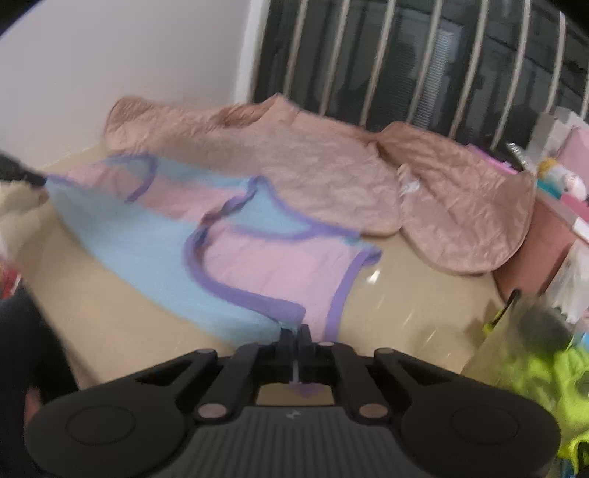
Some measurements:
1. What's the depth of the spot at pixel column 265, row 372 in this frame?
91 millimeters
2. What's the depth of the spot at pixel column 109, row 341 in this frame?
165 millimeters
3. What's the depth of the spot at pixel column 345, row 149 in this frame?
624 millimeters
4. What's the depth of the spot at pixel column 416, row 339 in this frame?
218 millimeters
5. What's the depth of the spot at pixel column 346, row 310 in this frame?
232 millimeters
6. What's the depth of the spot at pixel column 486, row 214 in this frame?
358 millimeters
